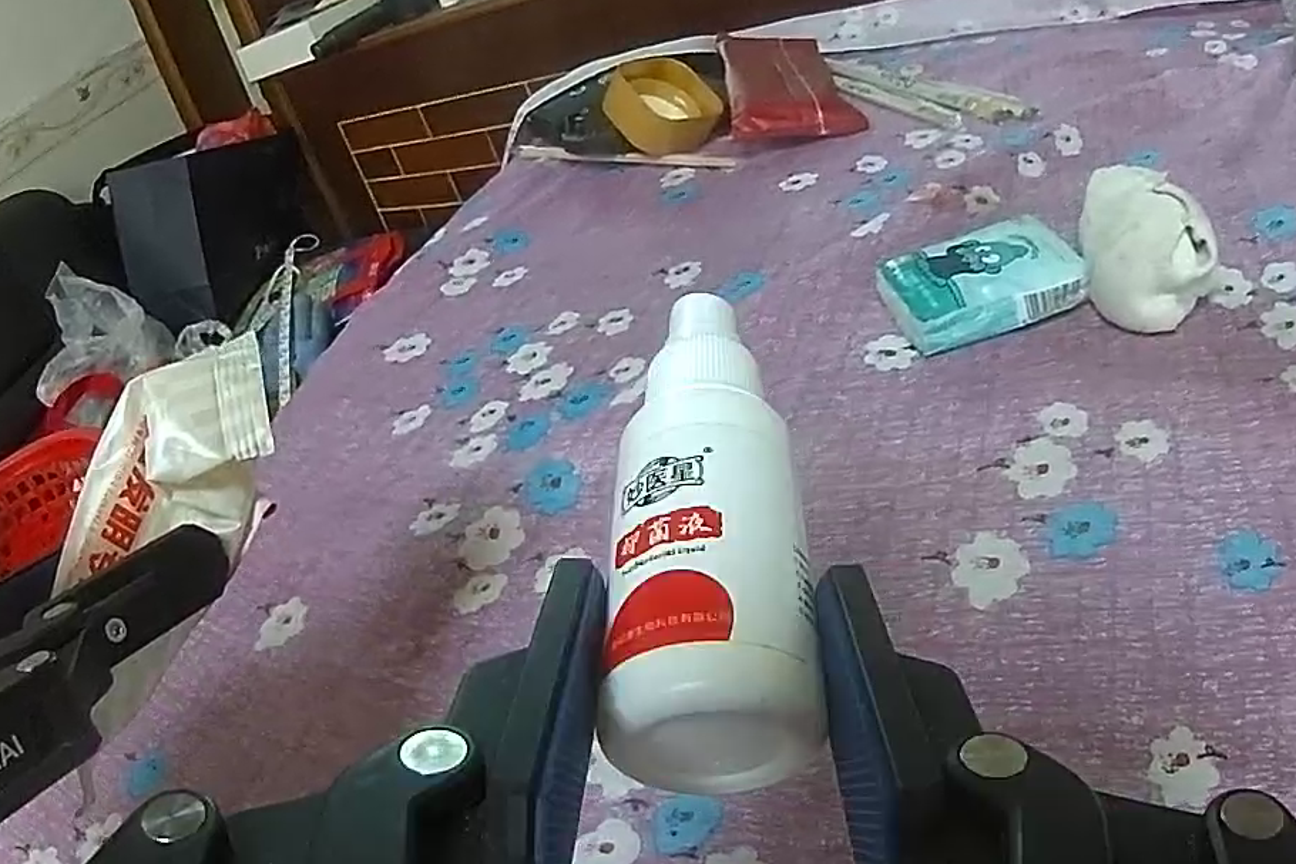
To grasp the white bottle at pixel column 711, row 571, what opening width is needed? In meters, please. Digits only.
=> 0.027
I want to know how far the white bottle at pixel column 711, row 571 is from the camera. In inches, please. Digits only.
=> 4.3
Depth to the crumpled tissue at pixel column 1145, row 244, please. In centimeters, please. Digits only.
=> 29.1
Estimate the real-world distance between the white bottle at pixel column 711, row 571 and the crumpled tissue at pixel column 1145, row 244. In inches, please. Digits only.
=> 10.0
